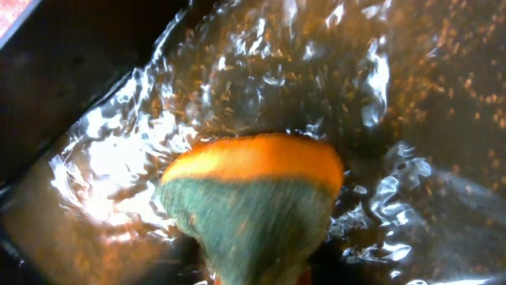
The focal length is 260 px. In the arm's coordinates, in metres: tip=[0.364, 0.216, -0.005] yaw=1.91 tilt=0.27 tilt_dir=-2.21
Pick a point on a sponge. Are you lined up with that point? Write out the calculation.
Sponge: pixel (247, 192)
Going straight down, the gripper lands at: (251, 234)
Offset right in the image ~ 0.001 m
Offset up in the image ~ 0.025 m
Image right, in the arm's axes = (cos(yaw), sin(yaw)) = (cos(1.91), sin(1.91)) = (-0.333, 0.943)
Image up, in the arm's axes = (-sin(yaw), cos(yaw)) = (-0.943, -0.333)
Move = offset right * image right + offset up * image up = 0.001 * (-0.333, 0.943) + 0.025 * (-0.943, -0.333) = (-0.024, -0.007) m
Goal = tip + move = (0.364, 0.216) + (-0.024, -0.007) = (0.340, 0.209) m
Distance to move = sqrt((-0.024)**2 + (-0.007)**2) = 0.025 m
Lined up (within 0.02 m)? 0.025 >= 0.02, so no
